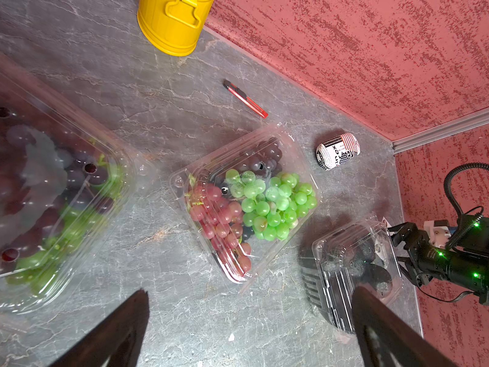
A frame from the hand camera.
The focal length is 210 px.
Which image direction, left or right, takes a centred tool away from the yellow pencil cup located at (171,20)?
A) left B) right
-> B
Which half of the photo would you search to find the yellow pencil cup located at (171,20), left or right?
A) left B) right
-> A
